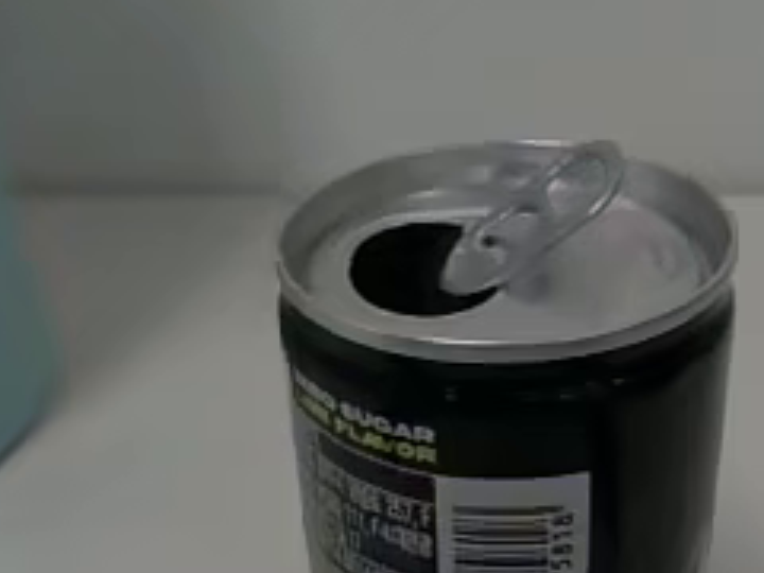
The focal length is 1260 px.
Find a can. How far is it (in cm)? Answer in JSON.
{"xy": [510, 424], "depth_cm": 12.6}
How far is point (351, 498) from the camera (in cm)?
13.9
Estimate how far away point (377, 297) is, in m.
0.140
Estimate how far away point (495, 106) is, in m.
0.384
